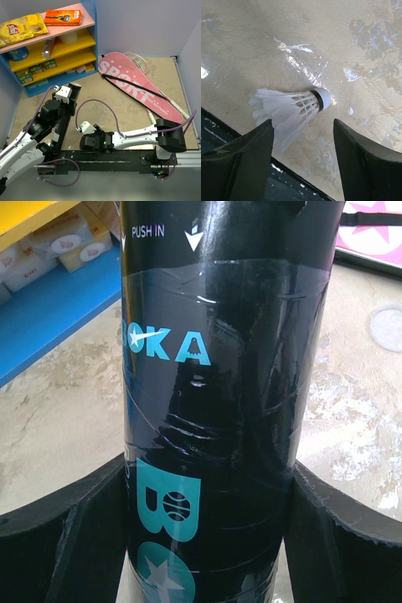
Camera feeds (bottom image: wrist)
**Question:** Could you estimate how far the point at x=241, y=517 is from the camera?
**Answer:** I'd estimate 9.5 cm.

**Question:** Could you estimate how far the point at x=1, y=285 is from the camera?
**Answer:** I'd estimate 40.1 cm.

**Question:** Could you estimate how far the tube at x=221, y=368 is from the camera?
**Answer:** I'd estimate 8.2 cm.

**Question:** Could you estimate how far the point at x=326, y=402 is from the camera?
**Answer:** I'd estimate 35.5 cm.

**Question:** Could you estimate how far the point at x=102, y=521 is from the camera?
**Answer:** I'd estimate 10.1 cm.

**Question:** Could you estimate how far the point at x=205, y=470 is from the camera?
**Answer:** I'd estimate 9.0 cm.

